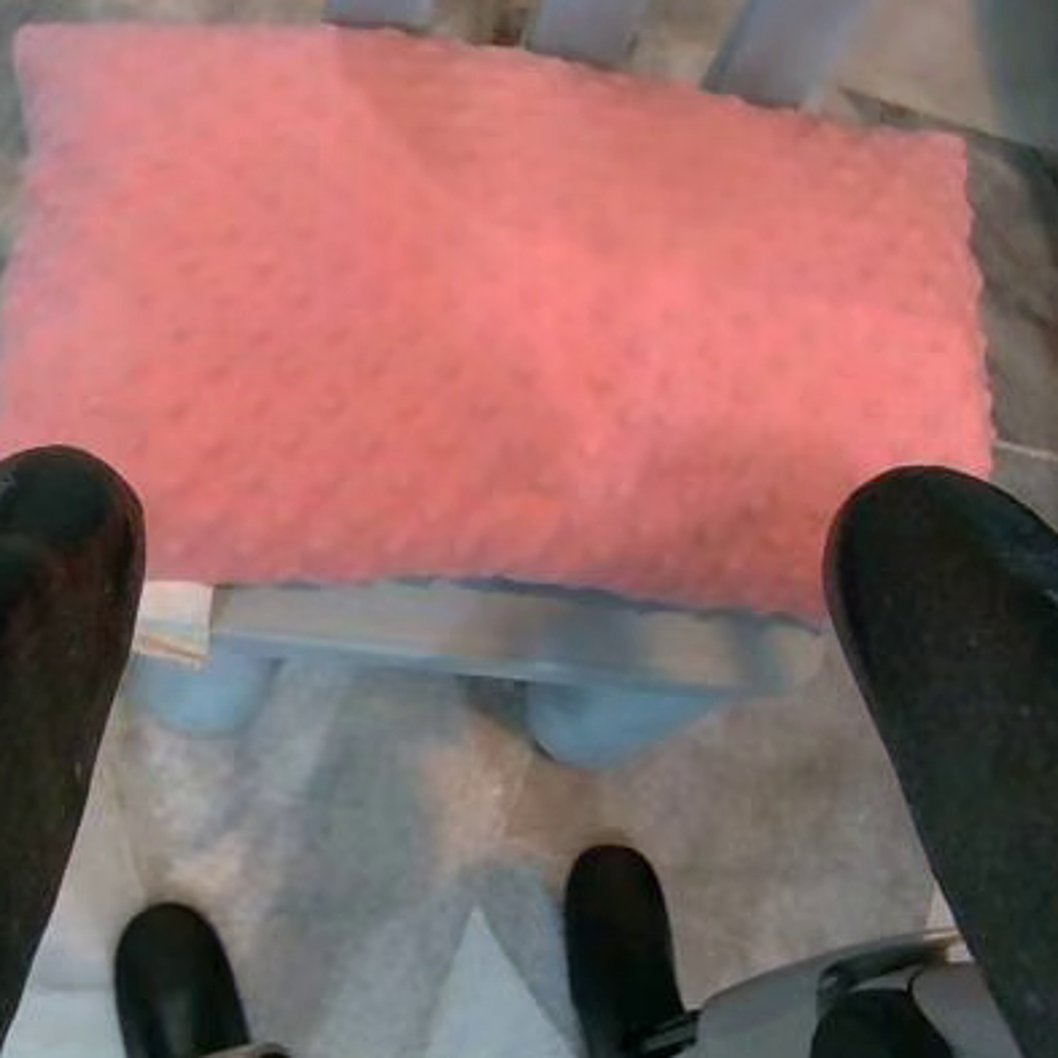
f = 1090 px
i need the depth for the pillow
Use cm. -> 38.6
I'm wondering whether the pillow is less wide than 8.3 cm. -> no
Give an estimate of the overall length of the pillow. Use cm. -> 37.3
